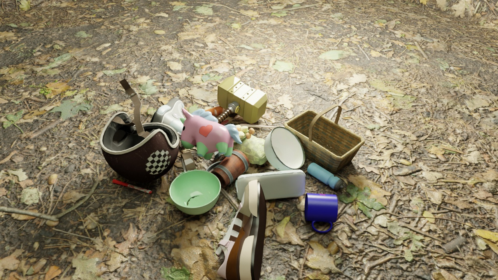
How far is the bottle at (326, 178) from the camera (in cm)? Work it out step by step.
Endpoints: (308, 165), (340, 186)
Real size ~ 12.5 cm
Size in the image = sqrt((340 - 308)**2 + (186 - 165)**2) = 38 px
Focal length ~ 360 px
Depth = focal length * real size / size in the image = 360 * 12.5 / 38 = 118.4 cm
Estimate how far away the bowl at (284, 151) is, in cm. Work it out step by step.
Endpoints: (283, 126), (283, 170)
Real size ~ 14.4 cm
Size in the image = 170 - 126 = 44 px
Depth = focal length * real size / size in the image = 360 * 14.4 / 44 = 117.8 cm
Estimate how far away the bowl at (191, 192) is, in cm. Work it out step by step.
Endpoints: (169, 190), (220, 190)
Real size ~ 15.4 cm
Size in the image = 220 - 169 = 51 px
Depth = focal length * real size / size in the image = 360 * 15.4 / 51 = 108.7 cm
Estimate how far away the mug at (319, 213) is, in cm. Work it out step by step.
Endpoints: (321, 193), (321, 233)
Real size ~ 11.4 cm
Size in the image = 233 - 193 = 40 px
Depth = focal length * real size / size in the image = 360 * 11.4 / 40 = 102.6 cm
